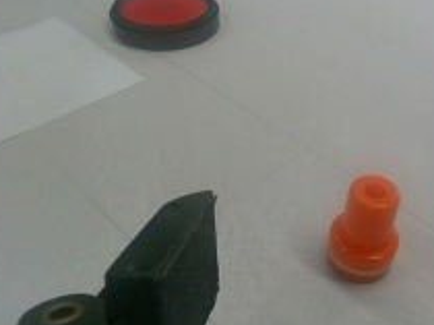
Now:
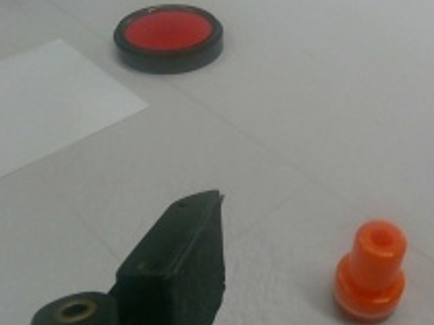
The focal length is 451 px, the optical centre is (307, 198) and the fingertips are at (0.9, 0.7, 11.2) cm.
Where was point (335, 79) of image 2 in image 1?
[331, 56]
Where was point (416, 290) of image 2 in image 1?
[411, 252]
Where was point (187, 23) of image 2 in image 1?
[183, 2]
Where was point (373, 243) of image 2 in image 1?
[367, 195]
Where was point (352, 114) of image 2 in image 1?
[348, 89]
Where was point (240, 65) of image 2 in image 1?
[236, 42]
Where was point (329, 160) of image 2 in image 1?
[325, 131]
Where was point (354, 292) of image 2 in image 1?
[348, 250]
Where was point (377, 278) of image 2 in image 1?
[371, 232]
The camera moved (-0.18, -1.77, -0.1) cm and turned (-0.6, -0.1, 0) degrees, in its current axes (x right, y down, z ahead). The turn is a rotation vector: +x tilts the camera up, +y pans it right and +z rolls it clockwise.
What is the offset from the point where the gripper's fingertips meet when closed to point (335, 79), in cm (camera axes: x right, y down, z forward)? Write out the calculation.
Same point in image 1: (331, 56)
Lens distortion: small
Without the rotation = (331, 56) rotated by (0.6, 0.1, 0) degrees = (332, 51)
Shift in y = 51 - 79 = -28 px
Pixels from centre = 51 - 198 = -147 px
Depth = (focal length * move down - pixels from centre * move ahead) / shift = (451 * (-1.77) - (-147) * (-0.1)) / (-28) = (-798.27 - 14.7) / (-28) = -812.97 / (-28) = 29.0 cm
Right of the camera = (x - centre x) * depth / focal length = (335 - 307) * 29.0 / 451 = 1.8 cm
Down from the camera = (y - centre y) * depth / focal length = (79 - 198) * 29.0 / 451 = -7.7 cm
Offset = (right, down, depth) - fingertips = (1.8, -7.7, 29.0) - (0.9, 0.7, 11.2) = (0.9, -8.4, 17.8) cm
Would the fingertips close on that exact spot? no
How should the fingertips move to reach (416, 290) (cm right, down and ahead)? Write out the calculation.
Same point in image 1: (411, 252)
Lens distortion: small
Without the rotation = (411, 252) rotated by (0.6, 0.1, 0) degrees = (412, 247)
Shift in y = 247 - 290 = -43 px
Pixels from centre = 247 - 198 = 49 px
Depth = (focal length * move down - pixels from centre * move ahead) / shift = (451 * (-1.77) - 49 * (-0.1)) / (-43) = (-798.27 - (-4.9)) / (-43) = -793.37 / (-43) = 18.5 cm
Right of the camera = (x - centre x) * depth / focal length = (416 - 307) * 18.5 / 451 = 4.5 cm
Down from the camera = (y - centre y) * depth / focal length = (290 - 198) * 18.5 / 451 = 3.8 cm
Offset = (right, down, depth) - fingertips = (4.5, 3.8, 18.5) - (0.9, 0.7, 11.2) = (3.6, 3.1, 7.3) cm
Would the fingertips close on that exact spot? no
